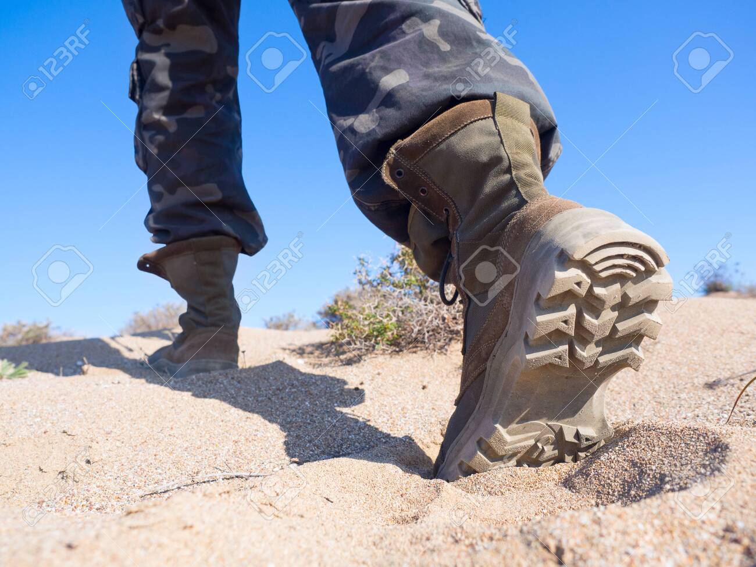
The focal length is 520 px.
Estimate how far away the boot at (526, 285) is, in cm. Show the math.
Opposite edges: (496, 92), (562, 463)
Physical size ≈ 34.9 cm
Size in the image = sqrt((562 - 496)^2 + (463 - 92)^2) = 377 px
Depth = focal length * physical size / size in the image = 520 * 34.9 / 377 = 48.1 cm
